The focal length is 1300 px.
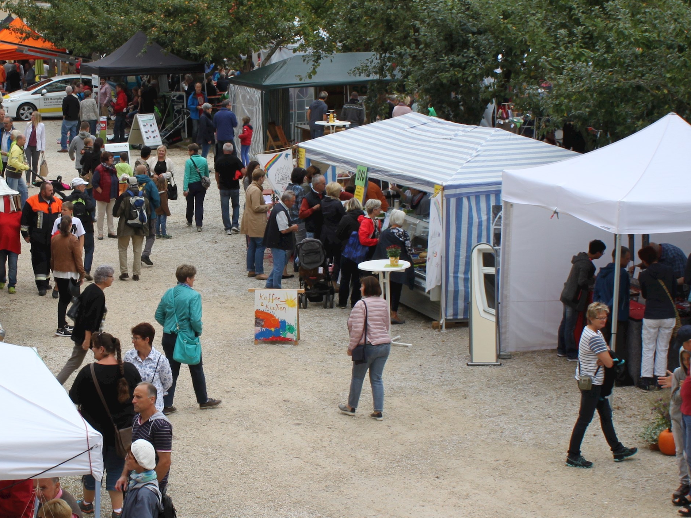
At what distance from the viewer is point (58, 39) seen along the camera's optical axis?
126 feet

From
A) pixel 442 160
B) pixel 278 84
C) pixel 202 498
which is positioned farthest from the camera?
pixel 278 84

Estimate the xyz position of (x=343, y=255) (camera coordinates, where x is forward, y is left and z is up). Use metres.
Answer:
(17.31, 0.04, 0.04)

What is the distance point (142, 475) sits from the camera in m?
7.89

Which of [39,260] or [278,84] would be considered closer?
[39,260]

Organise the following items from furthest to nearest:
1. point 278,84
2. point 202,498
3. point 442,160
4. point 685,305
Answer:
point 278,84 → point 442,160 → point 685,305 → point 202,498

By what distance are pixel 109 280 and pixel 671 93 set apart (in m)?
7.73

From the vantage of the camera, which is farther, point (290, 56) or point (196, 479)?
point (290, 56)

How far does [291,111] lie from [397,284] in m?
12.2

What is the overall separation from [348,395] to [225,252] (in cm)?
767

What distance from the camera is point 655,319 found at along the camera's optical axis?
1405 centimetres

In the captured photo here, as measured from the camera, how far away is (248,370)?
48.0ft

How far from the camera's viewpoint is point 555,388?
1433 centimetres

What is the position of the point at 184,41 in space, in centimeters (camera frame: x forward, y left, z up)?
(3095, 385, 522)

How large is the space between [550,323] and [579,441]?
4220 millimetres

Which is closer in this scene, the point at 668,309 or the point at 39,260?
the point at 668,309

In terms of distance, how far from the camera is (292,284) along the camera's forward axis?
1914 centimetres

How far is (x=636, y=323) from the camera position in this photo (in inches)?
565

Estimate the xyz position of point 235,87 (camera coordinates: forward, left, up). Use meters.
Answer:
(29.72, 2.51, 3.93)

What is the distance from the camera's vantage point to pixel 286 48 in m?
32.5

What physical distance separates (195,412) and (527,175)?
181 inches

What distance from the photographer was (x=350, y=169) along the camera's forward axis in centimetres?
1911

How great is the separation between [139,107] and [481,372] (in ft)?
62.7
